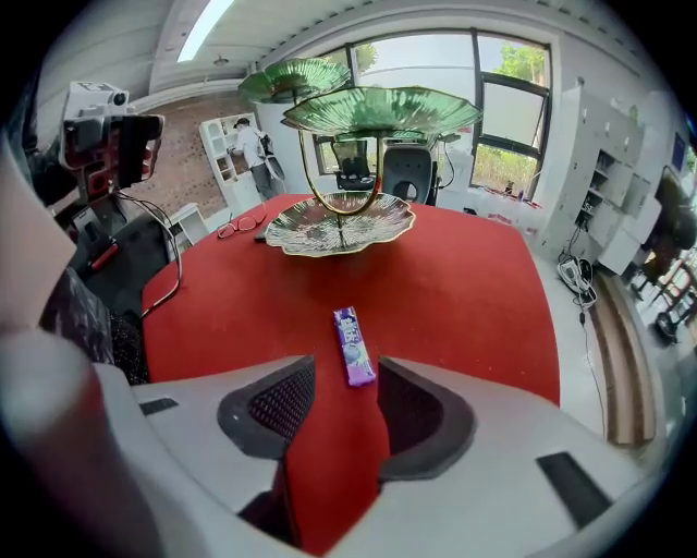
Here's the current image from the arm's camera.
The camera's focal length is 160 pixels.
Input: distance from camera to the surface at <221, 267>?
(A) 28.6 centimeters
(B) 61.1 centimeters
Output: A
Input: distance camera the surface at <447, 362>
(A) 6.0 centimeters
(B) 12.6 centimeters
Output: B
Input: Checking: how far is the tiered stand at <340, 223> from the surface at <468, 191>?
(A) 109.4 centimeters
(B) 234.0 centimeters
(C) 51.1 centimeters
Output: B
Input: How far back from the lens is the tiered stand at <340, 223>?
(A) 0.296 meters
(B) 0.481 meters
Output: A
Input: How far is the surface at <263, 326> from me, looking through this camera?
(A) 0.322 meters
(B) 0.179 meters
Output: B
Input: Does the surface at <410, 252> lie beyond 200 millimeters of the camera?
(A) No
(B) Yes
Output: B
